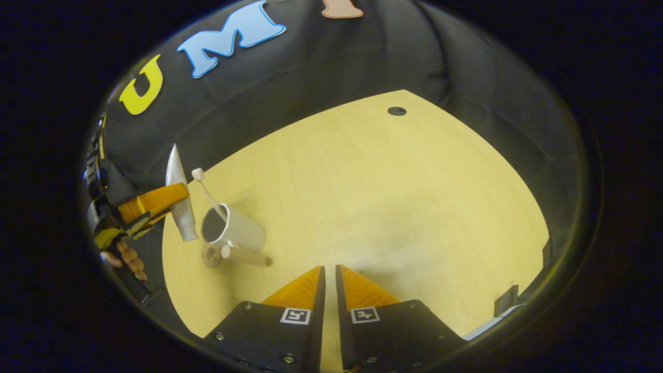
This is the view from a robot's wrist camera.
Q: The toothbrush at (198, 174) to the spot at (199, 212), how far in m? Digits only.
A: 0.315
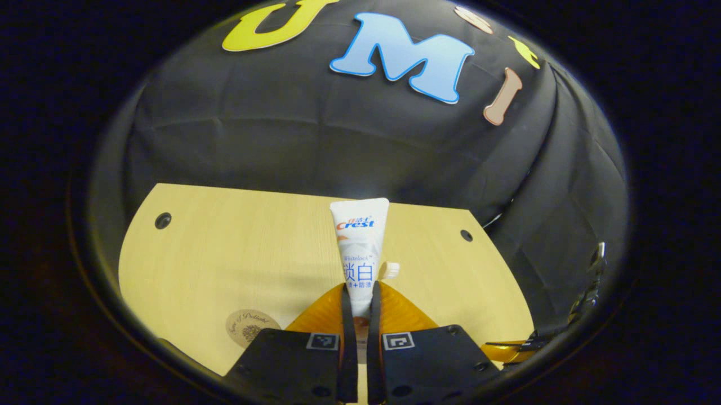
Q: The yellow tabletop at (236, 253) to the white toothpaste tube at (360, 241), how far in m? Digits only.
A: 0.317
